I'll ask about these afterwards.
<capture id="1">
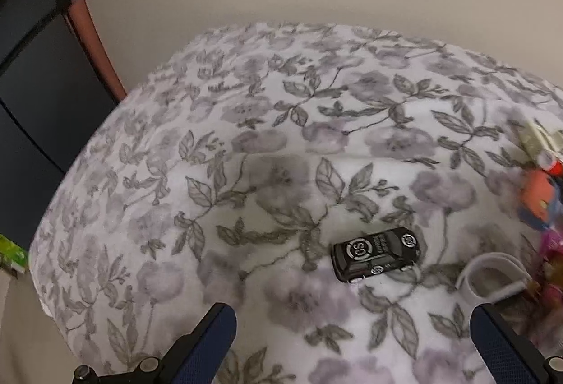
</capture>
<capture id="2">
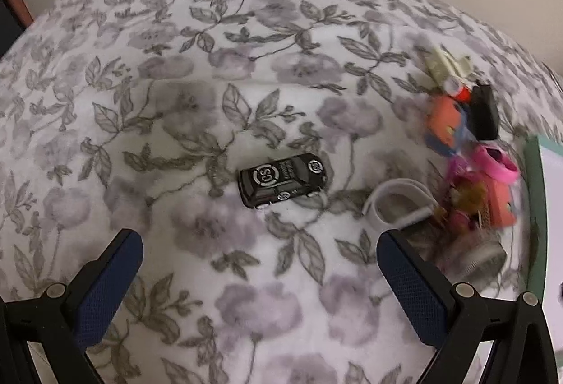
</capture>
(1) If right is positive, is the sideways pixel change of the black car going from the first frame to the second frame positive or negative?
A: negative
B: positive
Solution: A
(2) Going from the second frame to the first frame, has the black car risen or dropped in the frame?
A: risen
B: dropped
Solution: B
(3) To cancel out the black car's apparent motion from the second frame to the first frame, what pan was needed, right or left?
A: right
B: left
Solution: A
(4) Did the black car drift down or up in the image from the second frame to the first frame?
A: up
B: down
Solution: B
